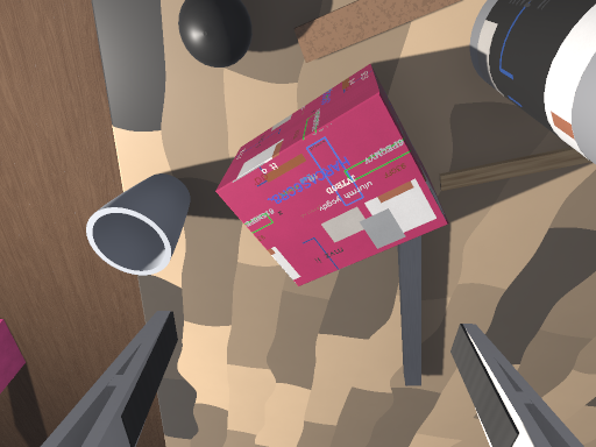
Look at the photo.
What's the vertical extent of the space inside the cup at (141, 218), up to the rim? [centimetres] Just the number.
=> 6.1
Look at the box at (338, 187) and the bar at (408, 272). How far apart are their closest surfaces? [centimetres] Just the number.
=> 0.6
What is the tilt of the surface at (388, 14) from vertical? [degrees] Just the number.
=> 90
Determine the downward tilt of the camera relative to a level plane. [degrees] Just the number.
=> 55
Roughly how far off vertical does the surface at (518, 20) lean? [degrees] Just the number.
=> 0
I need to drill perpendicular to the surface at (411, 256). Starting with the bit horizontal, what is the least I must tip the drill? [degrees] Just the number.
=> 90
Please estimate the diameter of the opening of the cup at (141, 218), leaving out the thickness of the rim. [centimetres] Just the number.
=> 4.8
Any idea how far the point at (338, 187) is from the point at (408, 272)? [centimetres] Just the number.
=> 13.0
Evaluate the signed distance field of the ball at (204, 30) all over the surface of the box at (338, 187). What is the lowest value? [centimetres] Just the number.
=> 4.6
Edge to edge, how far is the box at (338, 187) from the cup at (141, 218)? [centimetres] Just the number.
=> 5.0
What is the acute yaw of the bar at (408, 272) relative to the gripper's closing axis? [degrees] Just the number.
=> 77
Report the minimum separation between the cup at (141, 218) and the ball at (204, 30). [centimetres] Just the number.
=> 9.2
